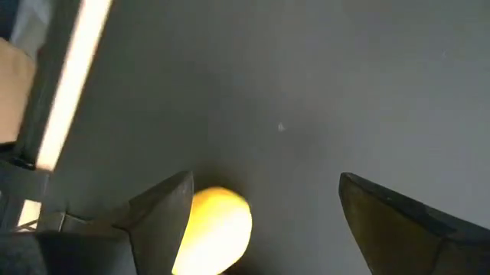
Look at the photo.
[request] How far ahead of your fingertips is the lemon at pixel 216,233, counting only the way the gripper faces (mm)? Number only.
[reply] 35
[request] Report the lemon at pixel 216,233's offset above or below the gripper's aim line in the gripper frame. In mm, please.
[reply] down by 60
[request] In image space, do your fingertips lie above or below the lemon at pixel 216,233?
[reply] above
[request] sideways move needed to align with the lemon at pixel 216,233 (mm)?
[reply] left by 30
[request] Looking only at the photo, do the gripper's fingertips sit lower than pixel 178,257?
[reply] no
